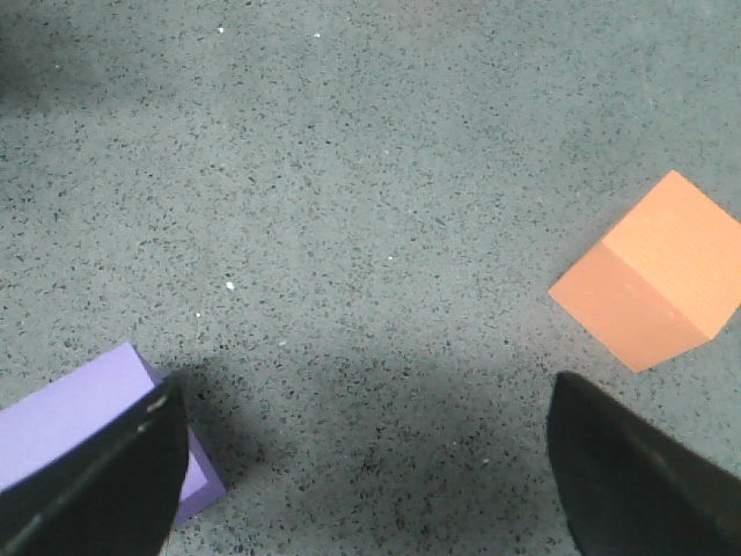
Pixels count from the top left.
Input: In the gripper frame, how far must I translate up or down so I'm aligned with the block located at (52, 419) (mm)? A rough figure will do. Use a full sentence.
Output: The TCP, moving up or down in the gripper frame to center on the block located at (52, 419), needs to go 47 mm down.
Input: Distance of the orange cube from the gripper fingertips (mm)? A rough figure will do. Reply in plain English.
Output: Straight-line range from the fingertips to the orange cube: 178 mm.
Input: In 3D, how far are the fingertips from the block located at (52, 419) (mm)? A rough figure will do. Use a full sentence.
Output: The distance separating the block located at (52, 419) from the fingertips is 137 mm.
